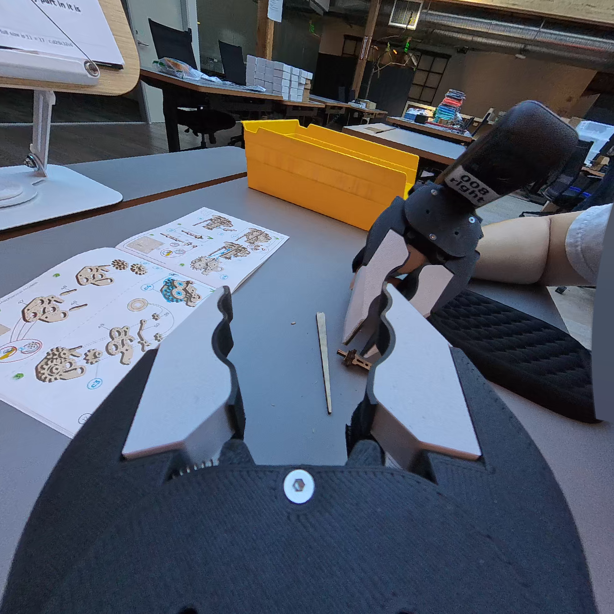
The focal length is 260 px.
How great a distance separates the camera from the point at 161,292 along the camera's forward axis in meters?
0.233

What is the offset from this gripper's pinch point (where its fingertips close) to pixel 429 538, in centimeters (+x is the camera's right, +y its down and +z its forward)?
(2.1, 5.3, -10.9)

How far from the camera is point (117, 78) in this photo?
290 mm

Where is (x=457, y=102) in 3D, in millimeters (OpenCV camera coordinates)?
(2758, -3755, 4722)

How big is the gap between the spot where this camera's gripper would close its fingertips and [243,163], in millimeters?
569

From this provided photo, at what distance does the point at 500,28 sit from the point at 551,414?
25.898 ft

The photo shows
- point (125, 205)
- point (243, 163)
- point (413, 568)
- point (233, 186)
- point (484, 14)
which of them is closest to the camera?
point (413, 568)

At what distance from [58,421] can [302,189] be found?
1.391 feet

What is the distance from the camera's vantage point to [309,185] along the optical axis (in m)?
0.437

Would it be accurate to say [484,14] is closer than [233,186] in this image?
No

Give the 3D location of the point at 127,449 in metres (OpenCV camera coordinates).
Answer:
(-0.042, 0.033, 0.060)

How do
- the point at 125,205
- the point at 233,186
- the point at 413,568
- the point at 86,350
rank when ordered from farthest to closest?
the point at 233,186 > the point at 125,205 > the point at 86,350 > the point at 413,568

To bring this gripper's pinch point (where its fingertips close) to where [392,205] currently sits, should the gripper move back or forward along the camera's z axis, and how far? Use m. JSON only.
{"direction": "forward", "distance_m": 0.068}

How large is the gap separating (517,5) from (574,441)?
747.3cm

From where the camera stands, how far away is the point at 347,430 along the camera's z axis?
0.179m

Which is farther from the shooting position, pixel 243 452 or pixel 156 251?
pixel 156 251

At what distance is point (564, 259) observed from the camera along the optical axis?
0.348 metres

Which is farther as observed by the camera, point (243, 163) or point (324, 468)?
point (243, 163)

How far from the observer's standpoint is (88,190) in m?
0.354

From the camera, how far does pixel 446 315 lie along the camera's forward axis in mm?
274

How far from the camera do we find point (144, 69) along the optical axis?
1778 millimetres

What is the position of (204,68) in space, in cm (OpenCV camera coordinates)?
(-174.3, -404.8, 436.8)

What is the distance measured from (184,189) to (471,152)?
0.416m

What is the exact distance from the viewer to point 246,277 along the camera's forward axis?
0.927ft

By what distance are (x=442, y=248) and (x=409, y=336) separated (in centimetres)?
15.4

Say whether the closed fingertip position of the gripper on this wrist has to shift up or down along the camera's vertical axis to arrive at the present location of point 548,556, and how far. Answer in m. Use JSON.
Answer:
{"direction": "down", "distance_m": 0.057}

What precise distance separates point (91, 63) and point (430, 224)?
361mm
